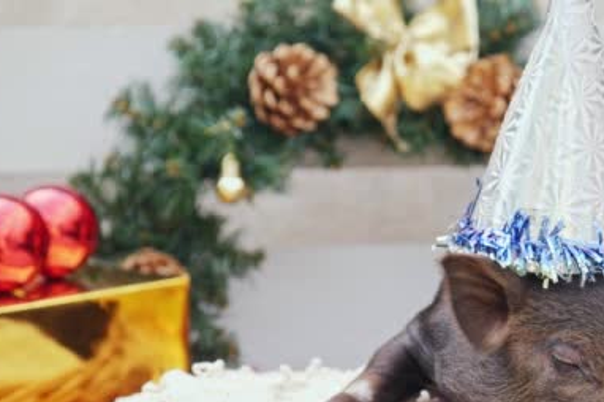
[INFO] Euclidean the blue tinsel fringe seen at 571,252–the red ornament ball seen at 65,228: 0.40 metres
